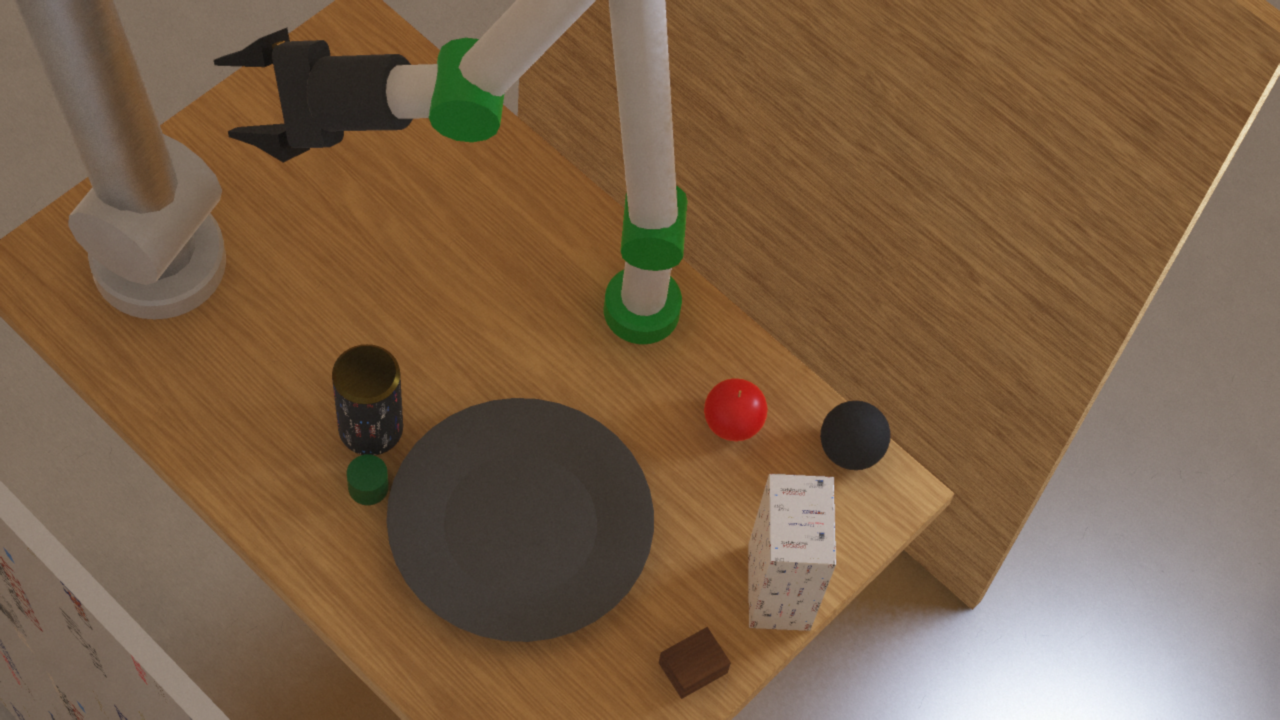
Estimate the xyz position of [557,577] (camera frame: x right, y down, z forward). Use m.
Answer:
(-0.082, 0.215, 2.070)

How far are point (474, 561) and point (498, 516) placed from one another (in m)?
0.054

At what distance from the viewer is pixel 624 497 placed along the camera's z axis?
2107mm

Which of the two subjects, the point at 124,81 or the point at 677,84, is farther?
the point at 677,84

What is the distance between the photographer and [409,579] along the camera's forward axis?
2.040m

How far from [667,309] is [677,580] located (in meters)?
0.293

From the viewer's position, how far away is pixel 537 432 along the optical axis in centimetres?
213.8

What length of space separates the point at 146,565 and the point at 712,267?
0.880 meters

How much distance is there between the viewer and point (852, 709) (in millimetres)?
2857

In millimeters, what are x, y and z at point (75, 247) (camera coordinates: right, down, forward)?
(-598, -119, 2216)

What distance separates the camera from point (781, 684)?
2867 mm

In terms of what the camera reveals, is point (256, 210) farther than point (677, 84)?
No

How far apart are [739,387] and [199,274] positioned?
572 millimetres

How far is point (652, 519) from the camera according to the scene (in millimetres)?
2089

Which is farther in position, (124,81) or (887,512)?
(887,512)

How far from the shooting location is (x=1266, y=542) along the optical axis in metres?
3.025

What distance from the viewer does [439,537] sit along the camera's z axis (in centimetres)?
208.0

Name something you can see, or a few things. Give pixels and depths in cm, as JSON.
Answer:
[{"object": "box", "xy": [791, 552], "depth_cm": 192.5}, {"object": "can", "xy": [368, 399], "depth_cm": 201.9}]
